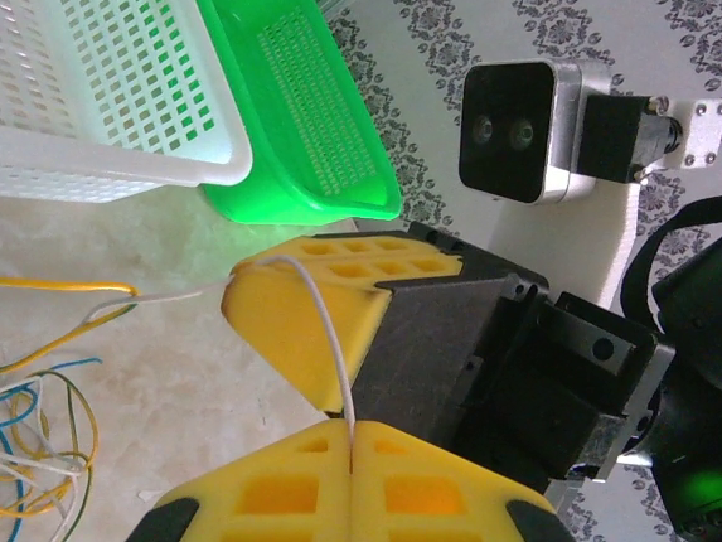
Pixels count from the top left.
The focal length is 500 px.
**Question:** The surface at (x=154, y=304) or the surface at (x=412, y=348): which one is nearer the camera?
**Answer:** The surface at (x=412, y=348) is the nearer one.

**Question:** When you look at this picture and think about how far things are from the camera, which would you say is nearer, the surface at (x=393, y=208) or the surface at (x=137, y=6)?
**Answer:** The surface at (x=137, y=6) is closest.

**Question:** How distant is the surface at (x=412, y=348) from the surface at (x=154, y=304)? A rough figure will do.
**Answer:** Around 27 cm, point to point.

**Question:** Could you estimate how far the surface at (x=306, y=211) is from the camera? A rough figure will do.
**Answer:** Roughly 40 cm.

